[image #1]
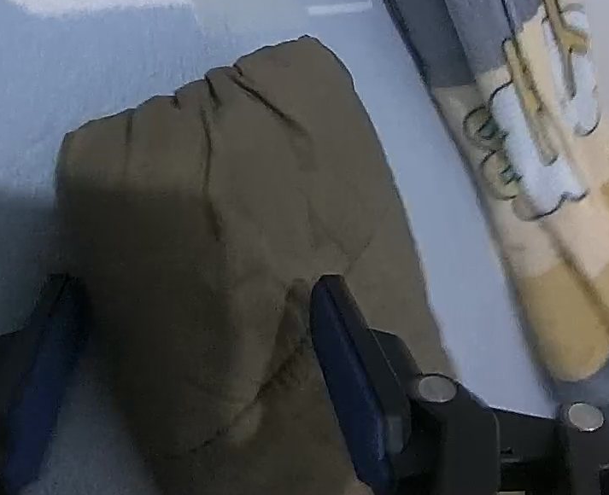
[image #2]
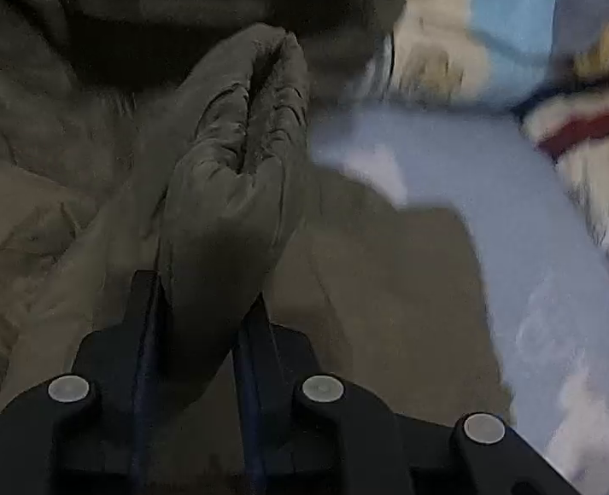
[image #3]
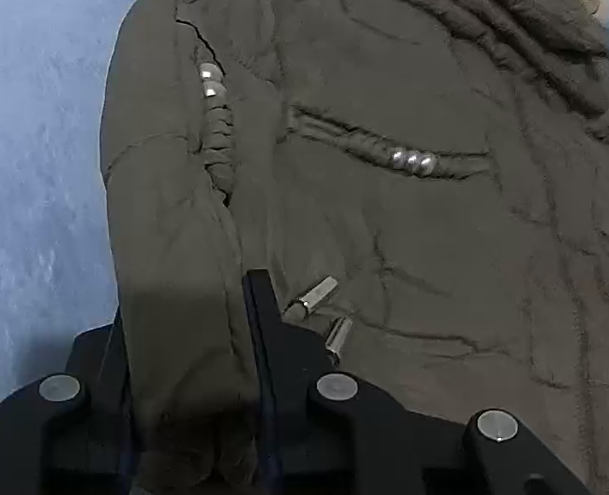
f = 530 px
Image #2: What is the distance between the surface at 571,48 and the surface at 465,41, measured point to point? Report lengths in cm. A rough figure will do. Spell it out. seventeen centimetres
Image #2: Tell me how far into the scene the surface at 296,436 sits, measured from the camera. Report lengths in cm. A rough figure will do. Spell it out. eight centimetres
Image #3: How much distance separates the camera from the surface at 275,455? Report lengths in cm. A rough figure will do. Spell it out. seven centimetres
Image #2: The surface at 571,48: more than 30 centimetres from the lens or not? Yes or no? yes
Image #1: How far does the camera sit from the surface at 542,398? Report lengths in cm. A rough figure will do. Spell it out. forty-five centimetres
